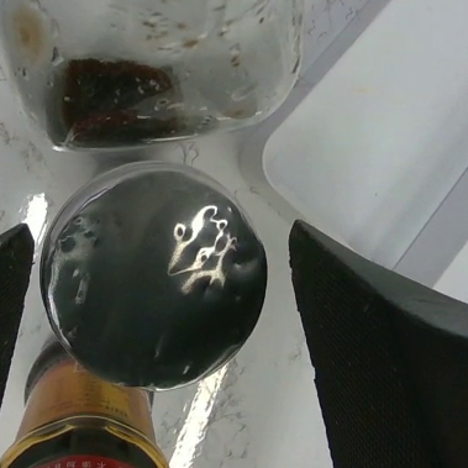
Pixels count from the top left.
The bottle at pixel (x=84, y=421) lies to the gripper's left.
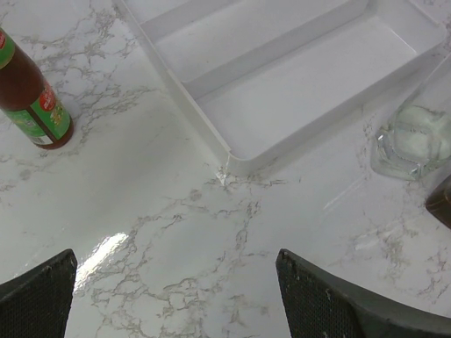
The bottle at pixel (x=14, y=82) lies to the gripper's left.
